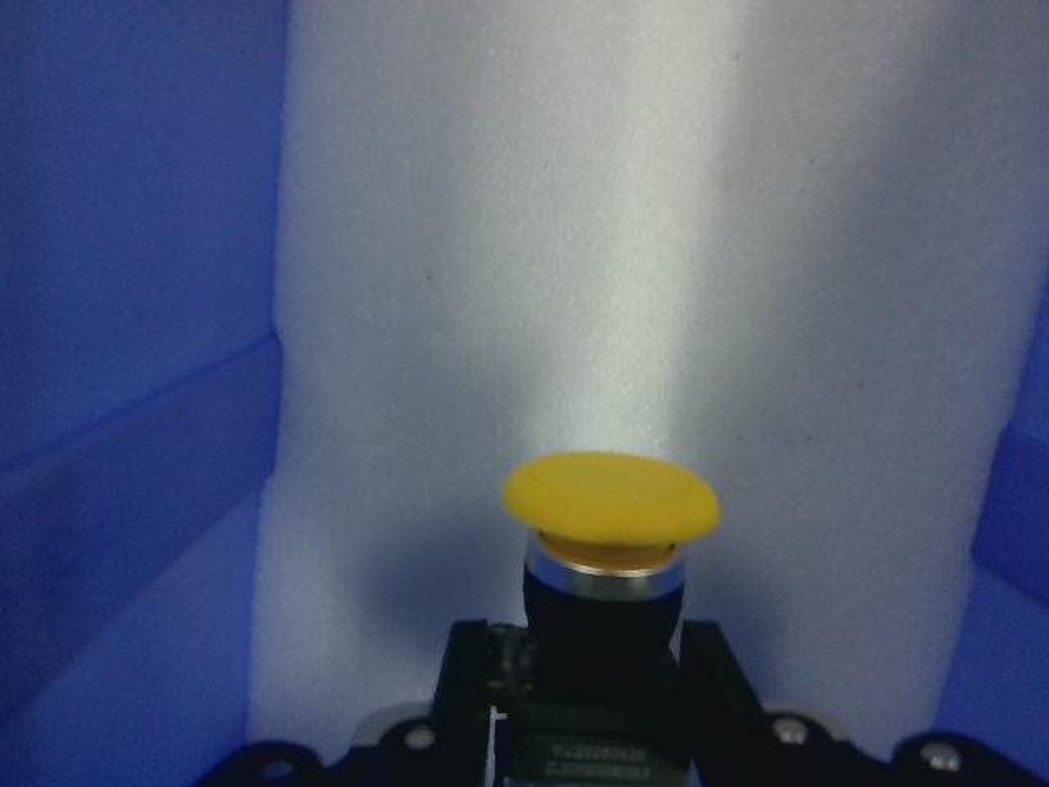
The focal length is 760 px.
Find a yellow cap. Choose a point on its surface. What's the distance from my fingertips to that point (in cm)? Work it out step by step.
Where the fingertips would meet: at (585, 673), depth: about 16.0 cm
Yellow cap: at (581, 495), depth: about 15.5 cm
Forward = object depth - fingertip depth = 15.5 - 16.0 = -0.5 cm
Right of the fingertips: about -0.1 cm
Down from the fingertips: about -3.8 cm
Distance = sqrt(forward^2 + right^2 + down^2) = sqrt((-0.5)^2 + (-0.1)^2 + (-3.8)^2) = 3.8 cm
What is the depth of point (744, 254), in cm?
17.1
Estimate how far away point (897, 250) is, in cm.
17.2
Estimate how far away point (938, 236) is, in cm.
17.1
